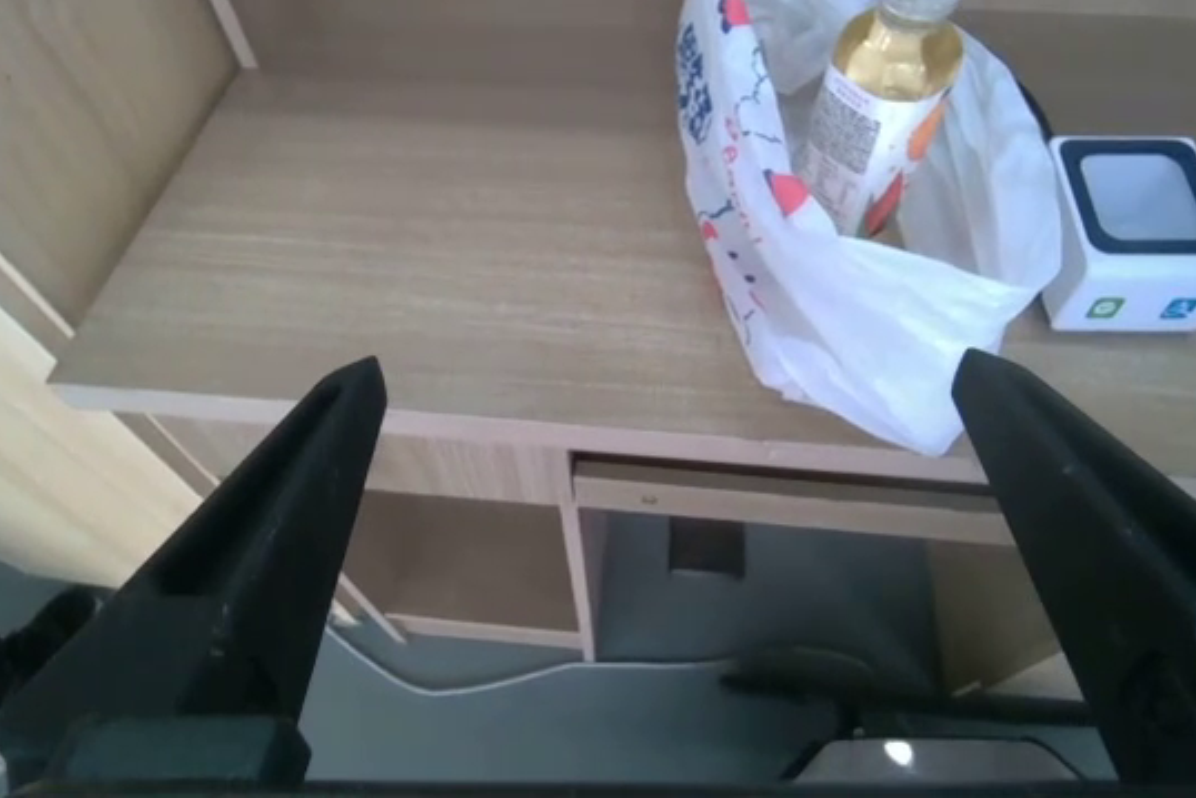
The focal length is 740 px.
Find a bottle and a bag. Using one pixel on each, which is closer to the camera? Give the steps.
Bottle: at (892, 74), depth ≈ 37.9 cm
Bag: at (861, 316), depth ≈ 34.4 cm
Comparison: 34.4 < 37.9
Answer: bag
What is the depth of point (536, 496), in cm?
52.9
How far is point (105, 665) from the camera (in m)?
0.07
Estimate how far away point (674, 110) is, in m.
0.57
